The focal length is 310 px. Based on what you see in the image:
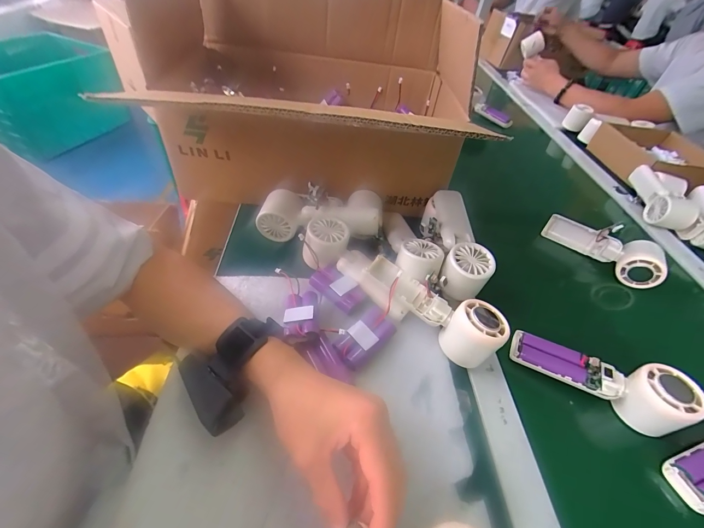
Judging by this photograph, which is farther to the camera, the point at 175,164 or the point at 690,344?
the point at 690,344

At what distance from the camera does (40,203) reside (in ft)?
0.751

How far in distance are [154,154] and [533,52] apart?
2.190m

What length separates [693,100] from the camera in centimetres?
84.2

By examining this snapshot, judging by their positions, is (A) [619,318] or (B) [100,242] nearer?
(B) [100,242]

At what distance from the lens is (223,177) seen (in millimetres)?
458

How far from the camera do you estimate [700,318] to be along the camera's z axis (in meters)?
0.561

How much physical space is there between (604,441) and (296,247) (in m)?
0.469

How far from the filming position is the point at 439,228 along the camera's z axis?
1.417 feet

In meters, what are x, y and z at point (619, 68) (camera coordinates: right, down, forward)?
(1.041, -0.762, 1.228)

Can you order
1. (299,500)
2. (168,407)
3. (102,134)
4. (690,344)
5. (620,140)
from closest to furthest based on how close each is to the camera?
(299,500) → (168,407) → (690,344) → (620,140) → (102,134)

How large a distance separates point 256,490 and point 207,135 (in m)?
0.394

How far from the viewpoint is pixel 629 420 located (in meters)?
0.328

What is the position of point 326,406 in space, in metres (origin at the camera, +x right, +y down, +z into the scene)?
(-0.018, 0.099, 0.219)

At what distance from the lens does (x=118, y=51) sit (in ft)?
4.034

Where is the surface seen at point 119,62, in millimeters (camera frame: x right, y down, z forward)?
(-931, -807, 1261)

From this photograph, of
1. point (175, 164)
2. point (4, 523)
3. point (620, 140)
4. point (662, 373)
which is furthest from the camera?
point (620, 140)

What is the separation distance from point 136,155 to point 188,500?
2.425 metres

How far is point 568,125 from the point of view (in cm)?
88.5

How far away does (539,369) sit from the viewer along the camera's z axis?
13.76 inches

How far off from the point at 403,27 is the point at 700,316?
28.74 inches

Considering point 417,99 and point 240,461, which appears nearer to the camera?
point 240,461

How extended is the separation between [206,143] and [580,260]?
60.3 cm
